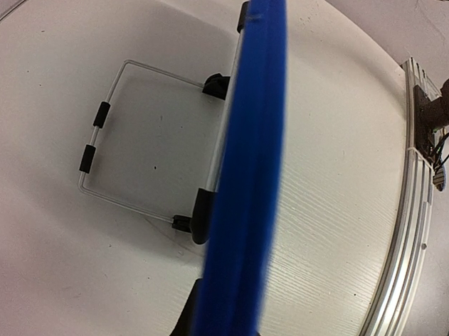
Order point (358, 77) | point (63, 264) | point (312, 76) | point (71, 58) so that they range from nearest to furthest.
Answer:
point (63, 264) < point (71, 58) < point (312, 76) < point (358, 77)

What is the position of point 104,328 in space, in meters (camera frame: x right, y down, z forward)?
(-0.116, 0.159, 0.182)

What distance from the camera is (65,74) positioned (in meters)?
0.235

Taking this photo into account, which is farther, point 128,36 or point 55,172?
point 128,36

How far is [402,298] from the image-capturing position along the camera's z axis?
0.276 meters

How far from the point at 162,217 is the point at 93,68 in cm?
19.7

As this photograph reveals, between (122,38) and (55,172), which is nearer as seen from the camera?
(55,172)

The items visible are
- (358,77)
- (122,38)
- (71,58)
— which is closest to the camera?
(71,58)

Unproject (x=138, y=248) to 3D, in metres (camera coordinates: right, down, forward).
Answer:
(-0.082, 0.078, 0.215)

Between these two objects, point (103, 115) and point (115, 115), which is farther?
point (115, 115)

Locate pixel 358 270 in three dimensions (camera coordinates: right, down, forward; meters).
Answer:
(0.184, 0.140, 0.276)

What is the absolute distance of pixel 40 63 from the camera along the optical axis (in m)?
0.228

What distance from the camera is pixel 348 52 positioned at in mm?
399

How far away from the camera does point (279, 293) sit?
0.240m

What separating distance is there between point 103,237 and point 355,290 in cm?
31.5

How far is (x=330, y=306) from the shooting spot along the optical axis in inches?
9.90

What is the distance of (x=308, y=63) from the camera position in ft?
1.140

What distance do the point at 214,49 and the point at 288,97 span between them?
0.395ft

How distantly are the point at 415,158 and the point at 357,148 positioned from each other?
0.170 metres

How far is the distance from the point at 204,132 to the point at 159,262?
14.6cm

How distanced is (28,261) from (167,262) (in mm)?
148

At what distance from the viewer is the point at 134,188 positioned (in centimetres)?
22.9

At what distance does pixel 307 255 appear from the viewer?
261mm
